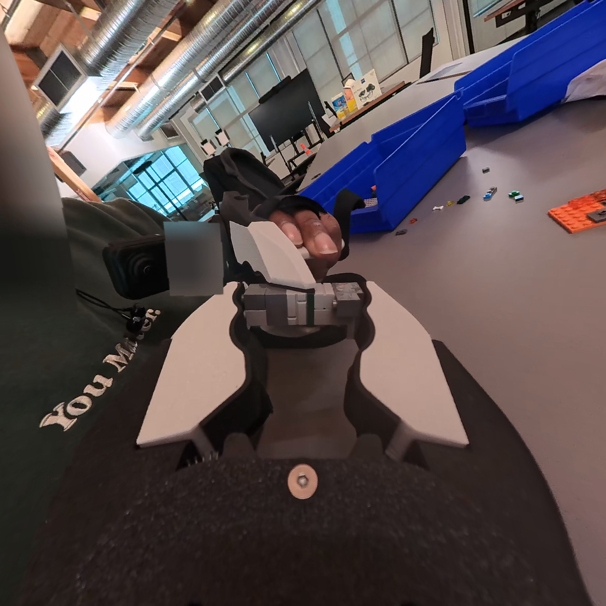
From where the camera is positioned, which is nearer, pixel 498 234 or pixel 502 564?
pixel 502 564

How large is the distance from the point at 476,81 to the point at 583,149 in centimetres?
39.5

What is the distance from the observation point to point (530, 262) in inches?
9.44

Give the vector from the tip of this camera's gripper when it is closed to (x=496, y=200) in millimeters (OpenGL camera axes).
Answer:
(258, 128, -195)

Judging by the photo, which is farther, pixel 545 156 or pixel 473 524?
pixel 545 156

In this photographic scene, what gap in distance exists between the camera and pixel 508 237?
0.278 meters

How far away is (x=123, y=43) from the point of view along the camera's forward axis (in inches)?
113.49

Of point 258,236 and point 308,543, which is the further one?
point 258,236

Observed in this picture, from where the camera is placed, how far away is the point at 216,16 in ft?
13.878

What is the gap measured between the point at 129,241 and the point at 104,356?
0.091 meters

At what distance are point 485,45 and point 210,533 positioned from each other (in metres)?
6.903

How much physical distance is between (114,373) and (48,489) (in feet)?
0.238

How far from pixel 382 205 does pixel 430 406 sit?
1.224 ft

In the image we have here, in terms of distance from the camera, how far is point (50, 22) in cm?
312.6

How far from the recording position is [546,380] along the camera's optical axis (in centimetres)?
16.6

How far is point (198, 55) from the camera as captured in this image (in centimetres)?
463.3

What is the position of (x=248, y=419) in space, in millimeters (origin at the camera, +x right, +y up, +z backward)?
(-16, -34, -74)

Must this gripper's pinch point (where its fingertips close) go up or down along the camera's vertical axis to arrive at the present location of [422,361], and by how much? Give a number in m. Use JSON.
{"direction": "down", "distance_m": 0.027}

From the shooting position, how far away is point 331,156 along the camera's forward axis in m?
1.076

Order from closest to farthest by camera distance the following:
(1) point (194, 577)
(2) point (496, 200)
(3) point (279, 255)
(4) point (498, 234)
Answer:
(1) point (194, 577)
(3) point (279, 255)
(4) point (498, 234)
(2) point (496, 200)

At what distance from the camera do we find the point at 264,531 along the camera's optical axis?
4.3 cm

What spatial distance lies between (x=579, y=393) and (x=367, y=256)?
0.288 meters

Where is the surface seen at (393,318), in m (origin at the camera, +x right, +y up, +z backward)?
(0.036, -0.006, -0.100)

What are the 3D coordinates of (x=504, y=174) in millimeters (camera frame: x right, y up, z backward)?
(297, 189, -375)

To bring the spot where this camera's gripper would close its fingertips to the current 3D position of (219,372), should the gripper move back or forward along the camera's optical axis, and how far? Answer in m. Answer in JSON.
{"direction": "back", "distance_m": 0.067}

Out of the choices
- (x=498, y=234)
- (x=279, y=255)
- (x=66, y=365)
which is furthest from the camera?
(x=498, y=234)

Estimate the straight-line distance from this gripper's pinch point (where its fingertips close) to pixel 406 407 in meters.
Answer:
0.089
